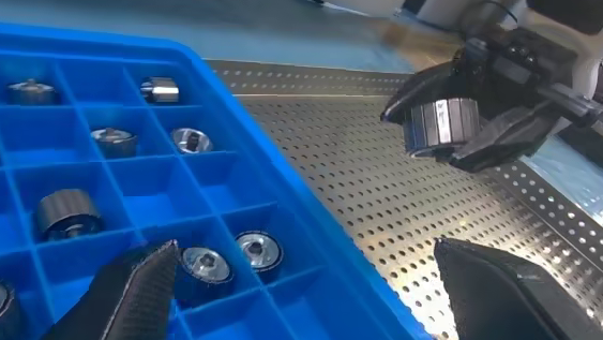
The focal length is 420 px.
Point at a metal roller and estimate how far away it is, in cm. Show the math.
Pixel: (69, 213)
Edge pixels: (37, 220), (94, 207)
Apparent span = √((94 − 37)² + (220 − 207)²) = 58 px
Actual span ≈ 2.9 cm
Distance = focal length × actual span / apparent span = 420 × 2.9 / 58 = 21.0 cm
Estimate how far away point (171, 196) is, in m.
0.288
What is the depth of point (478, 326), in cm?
8.5
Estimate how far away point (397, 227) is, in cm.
39.5
